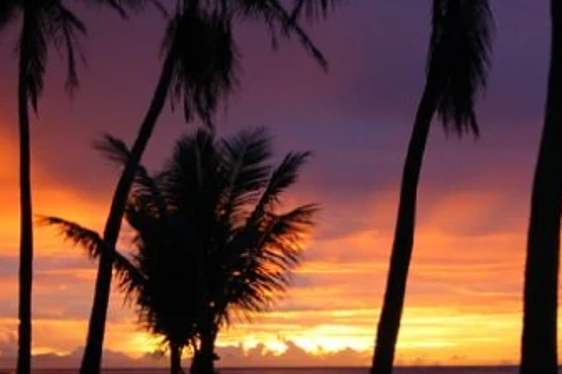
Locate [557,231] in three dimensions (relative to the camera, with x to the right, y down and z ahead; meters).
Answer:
(3.36, 0.54, 19.88)

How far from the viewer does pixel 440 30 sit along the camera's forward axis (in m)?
25.6

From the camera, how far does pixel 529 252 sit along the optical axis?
20044 millimetres

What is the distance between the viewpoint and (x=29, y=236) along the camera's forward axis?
40938mm

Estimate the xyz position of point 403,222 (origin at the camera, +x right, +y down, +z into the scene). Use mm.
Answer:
(1894, 553, 25260)

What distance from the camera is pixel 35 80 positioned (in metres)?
41.0

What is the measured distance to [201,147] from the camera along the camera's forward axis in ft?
115

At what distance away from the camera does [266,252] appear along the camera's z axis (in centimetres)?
3339

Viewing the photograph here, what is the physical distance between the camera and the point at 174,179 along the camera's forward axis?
34.4 meters

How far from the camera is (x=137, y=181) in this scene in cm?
3446

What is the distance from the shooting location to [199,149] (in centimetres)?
3483

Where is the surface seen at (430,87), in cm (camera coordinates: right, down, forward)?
(229, -152, 2501)
